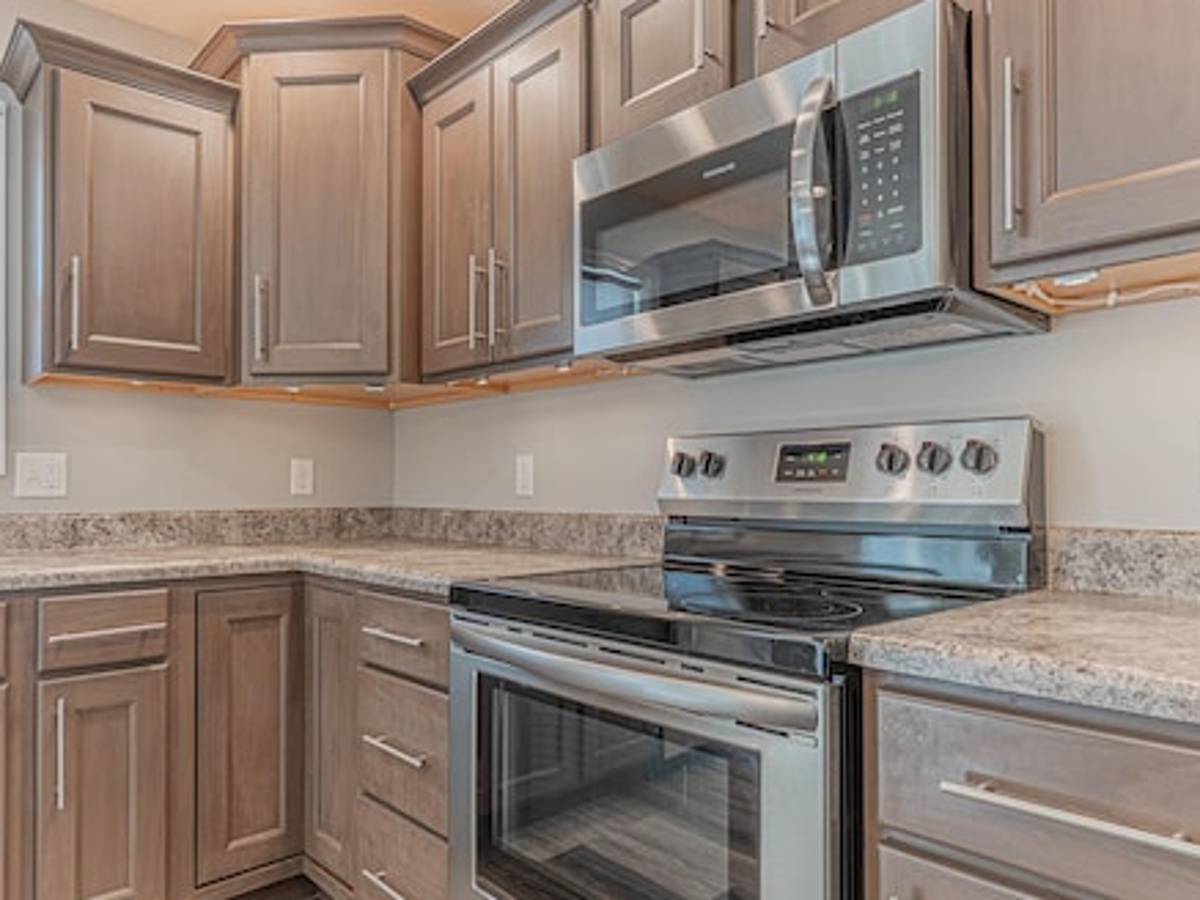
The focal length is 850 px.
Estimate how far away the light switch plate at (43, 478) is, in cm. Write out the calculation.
Opposite edges: (13, 475), (68, 475)
Real span: about 15.0 cm
Apparent span = 68 - 13 = 55 px
Distance = focal length * real span / apparent span = 850 * 15.0 / 55 = 231.8 cm
